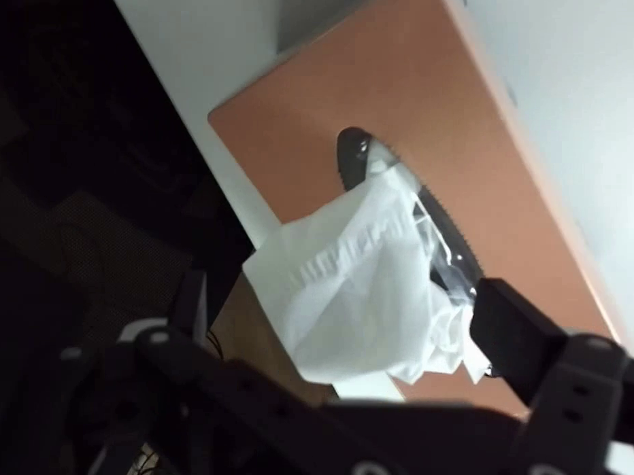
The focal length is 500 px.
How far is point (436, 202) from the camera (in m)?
0.224
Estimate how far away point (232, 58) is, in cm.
35.1
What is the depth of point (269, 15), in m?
0.327
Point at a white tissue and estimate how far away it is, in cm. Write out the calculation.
Position in the image: (362, 316)
Opposite edges: (274, 330), (429, 264)
Span in pixels = sqrt((429 - 274)^2 + (330 - 264)^2) = 168 px
Real span: about 6.6 cm
Depth = focal length * real span / span in pixels = 500 * 6.6 / 168 = 19.6 cm
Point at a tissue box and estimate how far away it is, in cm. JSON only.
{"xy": [392, 76], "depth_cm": 20.4}
